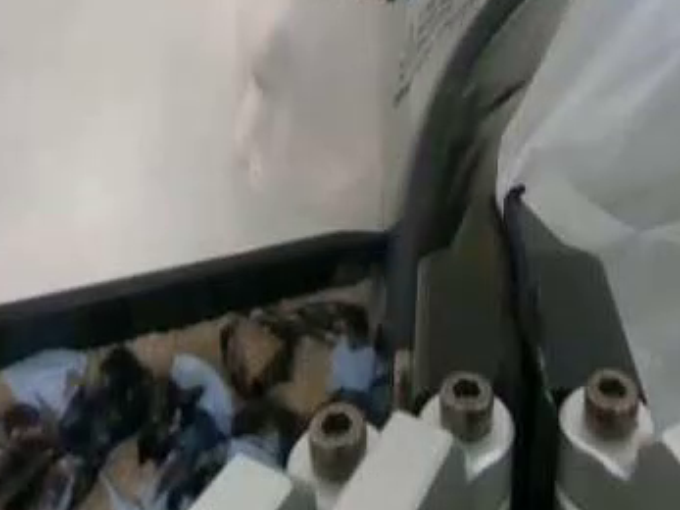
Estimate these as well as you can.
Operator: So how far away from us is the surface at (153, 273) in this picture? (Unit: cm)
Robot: 49.6 centimeters from the camera.
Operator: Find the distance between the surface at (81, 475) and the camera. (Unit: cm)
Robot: 46.5 centimeters or so.
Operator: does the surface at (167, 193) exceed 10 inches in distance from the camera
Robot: yes
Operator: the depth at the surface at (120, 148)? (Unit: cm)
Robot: It's 42.3 centimeters away.
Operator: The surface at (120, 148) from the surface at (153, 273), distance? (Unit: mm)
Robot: Somewhere around 95 millimeters.
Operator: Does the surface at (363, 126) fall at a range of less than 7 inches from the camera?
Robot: no
